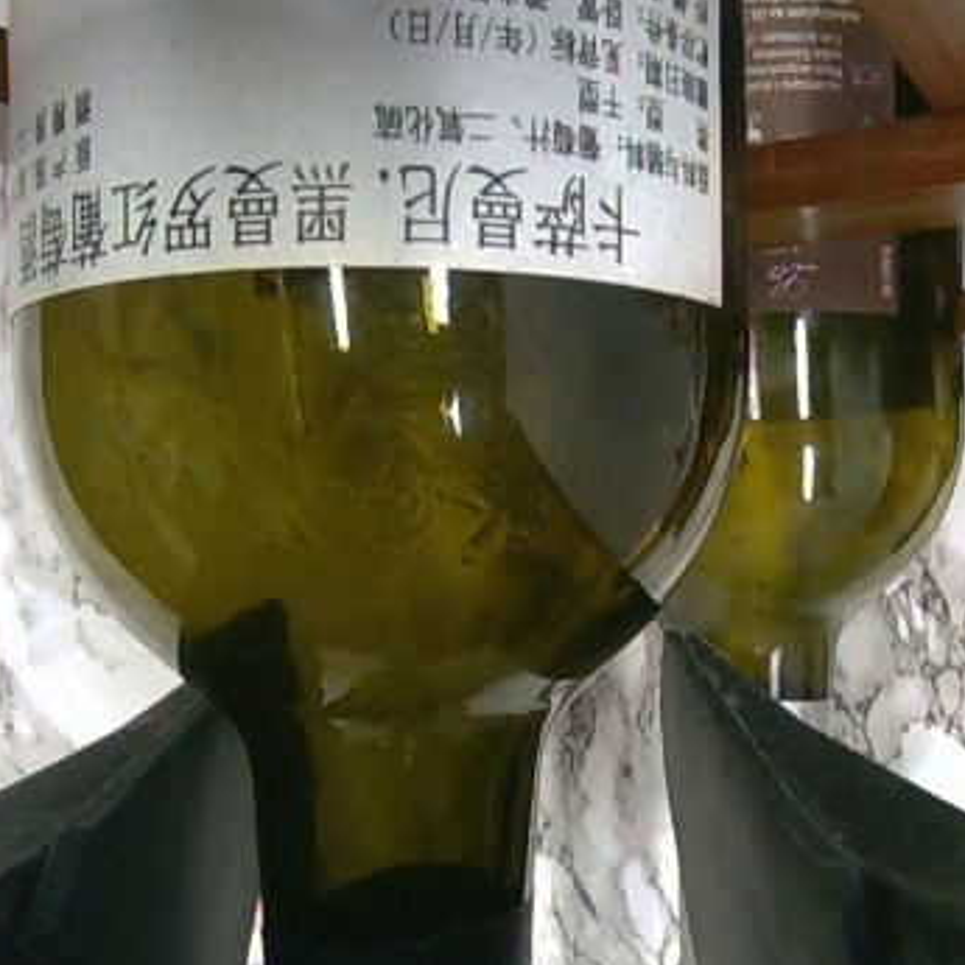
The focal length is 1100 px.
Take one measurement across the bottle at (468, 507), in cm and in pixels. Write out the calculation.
Actual span: about 6.3 cm
Edge pixels: (53, 514), (714, 504)
Span in pixels = sqrt((714 - 53)^2 + (514 - 504)^2) = 661 px
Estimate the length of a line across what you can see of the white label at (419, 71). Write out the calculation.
Actual span: about 6.0 cm
Edge pixels: (12, 73), (716, 70)
Span in pixels = sqrt((716 - 12)^2 + (73 - 70)^2) = 704 px
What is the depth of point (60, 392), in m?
0.096
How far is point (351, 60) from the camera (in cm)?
8.1
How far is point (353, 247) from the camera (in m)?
0.083
